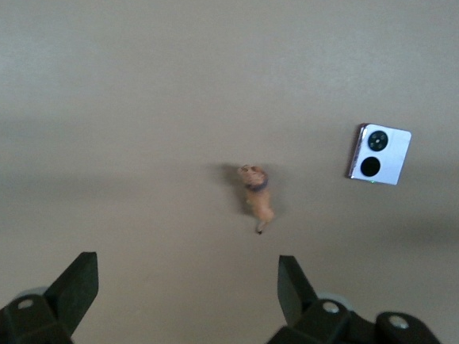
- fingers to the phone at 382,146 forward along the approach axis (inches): 11.5
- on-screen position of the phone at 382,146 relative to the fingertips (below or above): above
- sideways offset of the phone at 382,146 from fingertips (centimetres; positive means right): +26.7
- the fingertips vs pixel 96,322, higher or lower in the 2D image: higher
